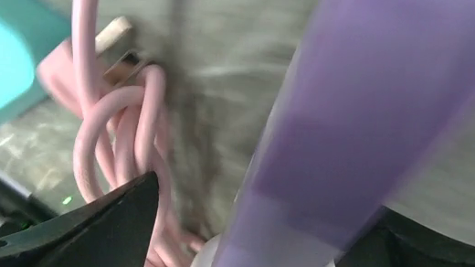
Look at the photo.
1. Scanning the image from right to left, would you reach the blue cube adapter @ <4, 29> after or before the gripper?
after
2. With two side-by-side cameras at this spot, which would have the bigger pixel offset between views: the purple strip @ <424, 16> or the blue cube adapter @ <4, 29>?
the purple strip
3. With a depth crop keeping only points farther than some threshold, which of the purple strip @ <424, 16> or the blue cube adapter @ <4, 29> could be kept while the other is removed?
the blue cube adapter
4. To bring the purple strip @ <424, 16> horizontally closer to the blue cube adapter @ <4, 29>, is moving it leftward in the image the wrong way?
no
5. If you counted objects on each side of the photo's vertical midline, which side's count, left or right, would include the purple strip @ <424, 16>?
right
